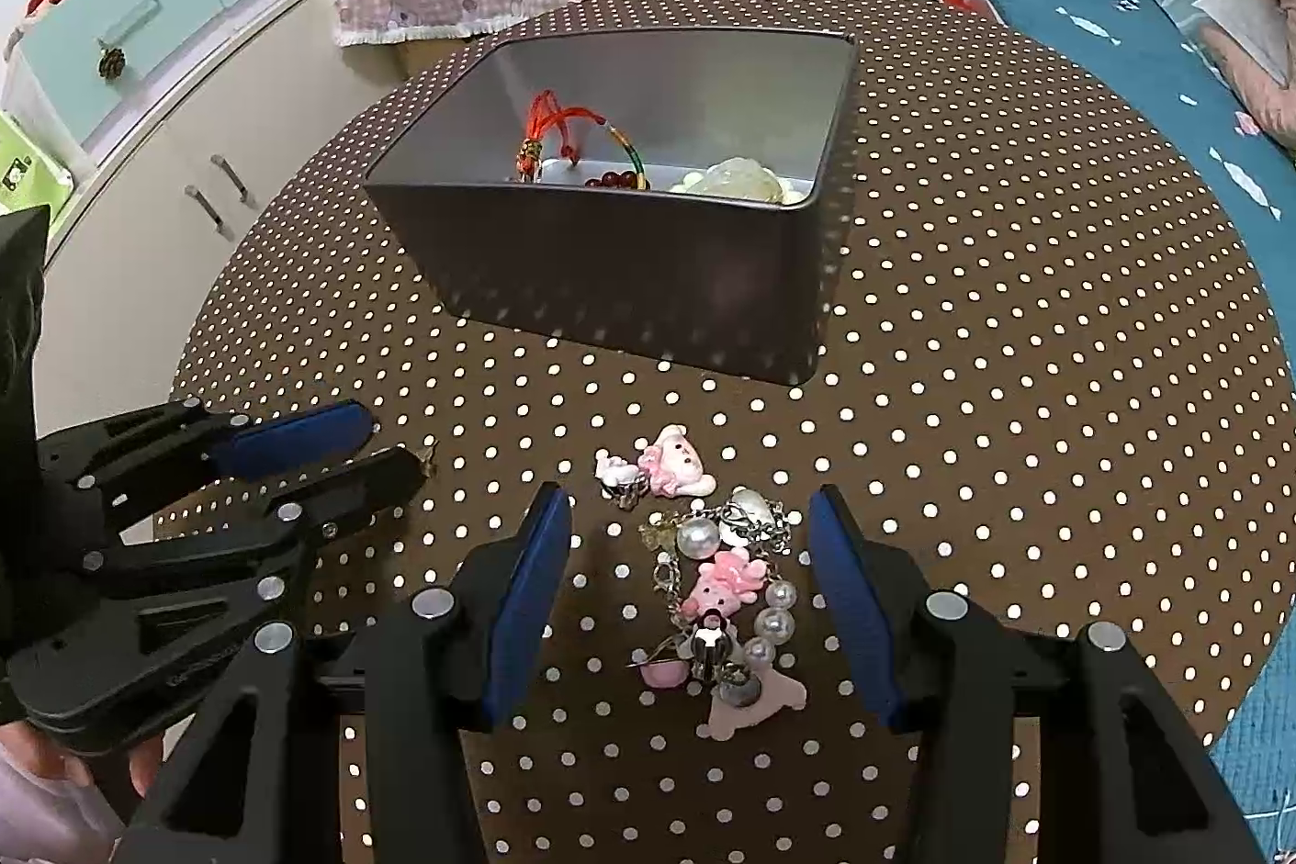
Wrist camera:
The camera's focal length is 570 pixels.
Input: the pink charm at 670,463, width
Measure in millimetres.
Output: 16mm
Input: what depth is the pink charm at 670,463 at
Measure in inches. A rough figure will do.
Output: 6in
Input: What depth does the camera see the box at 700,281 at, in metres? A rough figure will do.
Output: 0.14m
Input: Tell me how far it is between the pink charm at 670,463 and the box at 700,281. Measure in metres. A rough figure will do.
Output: 0.05m
